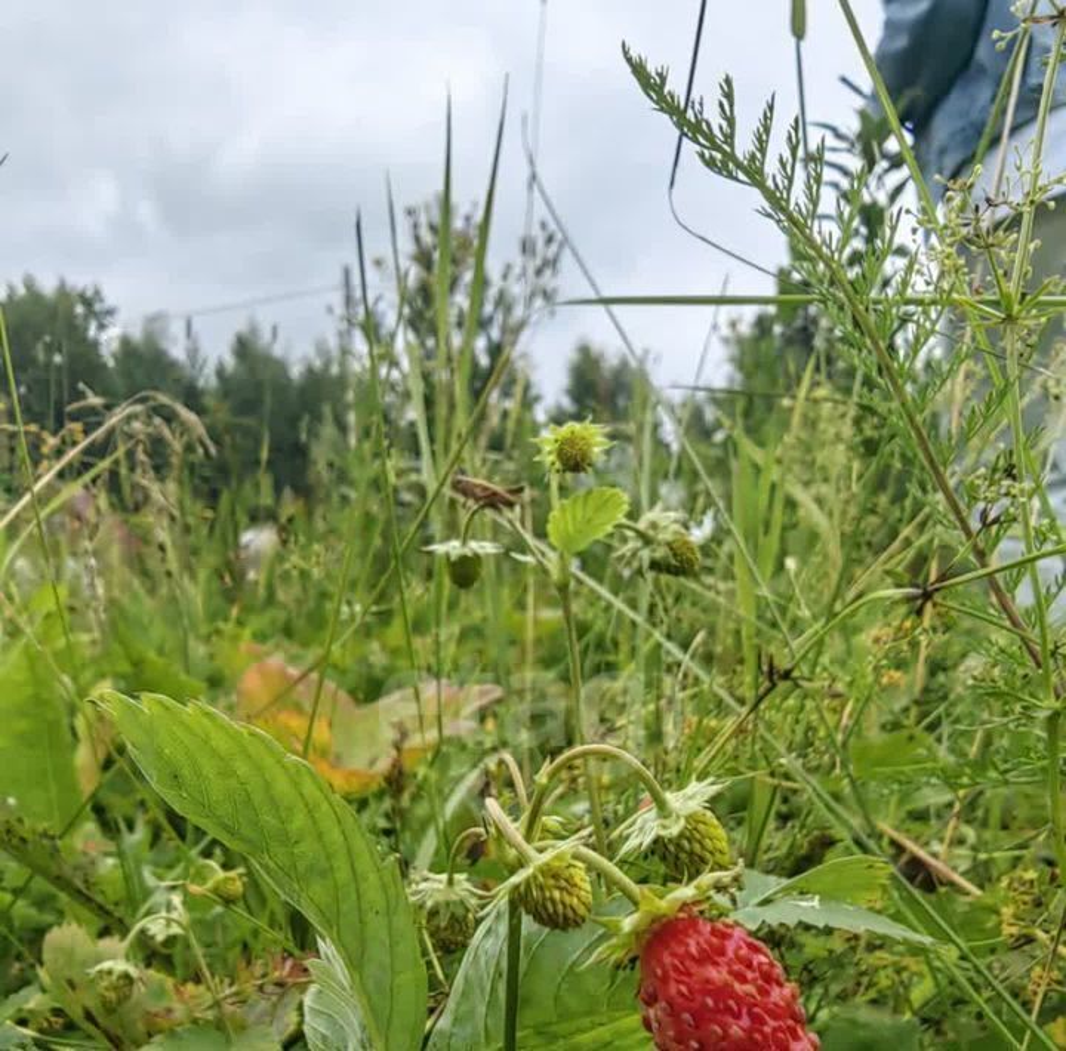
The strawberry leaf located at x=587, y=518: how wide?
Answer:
0.7 cm.
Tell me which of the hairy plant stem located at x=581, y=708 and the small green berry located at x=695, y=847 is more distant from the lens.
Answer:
The hairy plant stem.
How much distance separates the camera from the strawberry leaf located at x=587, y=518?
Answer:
28.3 cm.
